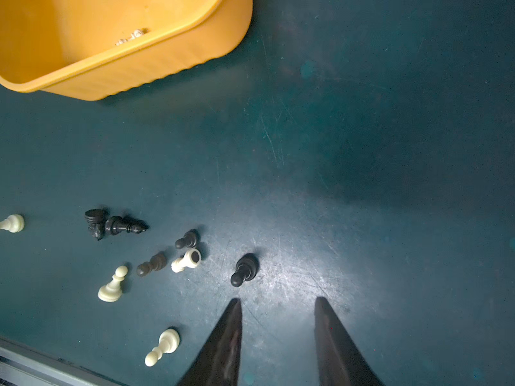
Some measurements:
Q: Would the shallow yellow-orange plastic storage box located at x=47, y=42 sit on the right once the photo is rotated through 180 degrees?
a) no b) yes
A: b
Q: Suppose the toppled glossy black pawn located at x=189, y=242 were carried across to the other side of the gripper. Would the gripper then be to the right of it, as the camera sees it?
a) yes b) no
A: b
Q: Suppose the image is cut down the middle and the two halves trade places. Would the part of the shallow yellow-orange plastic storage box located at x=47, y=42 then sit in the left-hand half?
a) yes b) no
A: b
